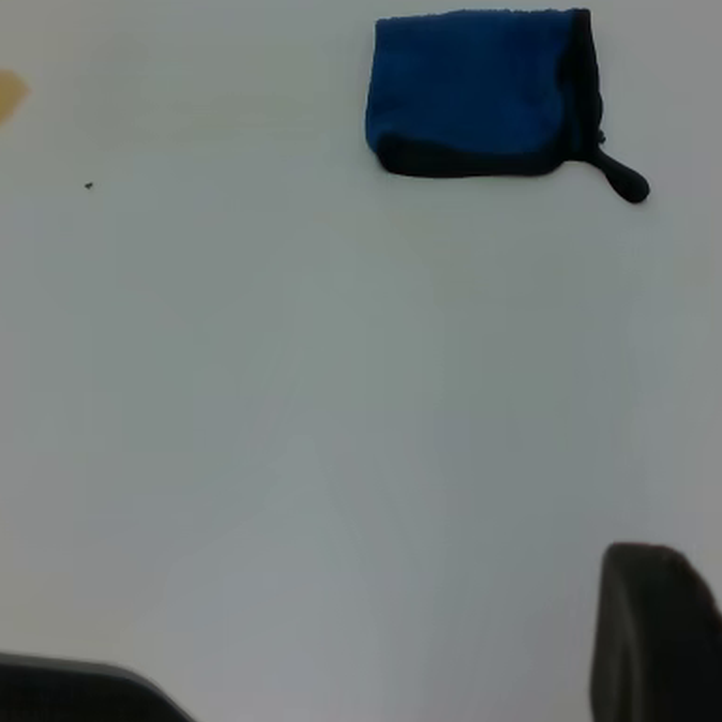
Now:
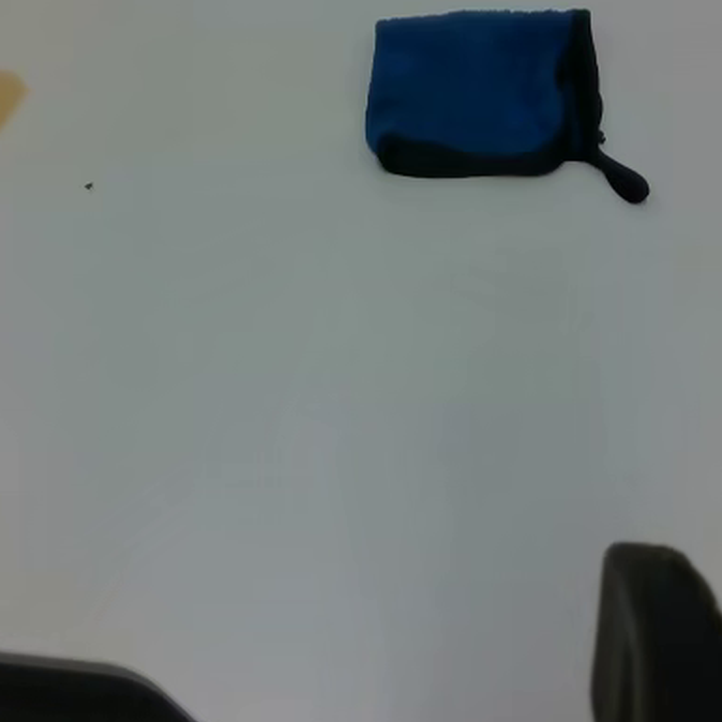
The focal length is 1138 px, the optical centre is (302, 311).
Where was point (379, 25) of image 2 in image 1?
[379, 24]
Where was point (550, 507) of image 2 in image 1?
[551, 507]
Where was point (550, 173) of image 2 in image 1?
[550, 173]
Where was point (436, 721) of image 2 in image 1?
[436, 721]
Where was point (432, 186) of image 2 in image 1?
[432, 186]
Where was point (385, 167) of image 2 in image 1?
[385, 167]
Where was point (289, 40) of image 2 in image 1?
[289, 39]
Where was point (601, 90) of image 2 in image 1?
[601, 90]
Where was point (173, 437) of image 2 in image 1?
[173, 437]
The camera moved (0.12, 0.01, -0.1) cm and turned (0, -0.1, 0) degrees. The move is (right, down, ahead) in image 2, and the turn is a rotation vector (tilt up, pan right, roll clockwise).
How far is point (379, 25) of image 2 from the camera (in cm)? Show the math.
Match in image 1: (379, 24)
Lens distortion: small
With the camera's turn undone = (379, 24) rotated by (0, 0.1, 0) degrees = (381, 24)
Shift in x = 381 − 379 = 2 px, too small to triangulate
Estimated depth ≈ 65.5 cm
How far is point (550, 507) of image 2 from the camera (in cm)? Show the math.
Match in image 1: (551, 507)
Lens distortion: small
With the camera's turn undone = (551, 507) rotated by (0, 0.1, 0) degrees = (553, 507)
Shift in x = 553 − 550 = 3 px, too small to triangulate
Estimated depth ≈ 50.0 cm
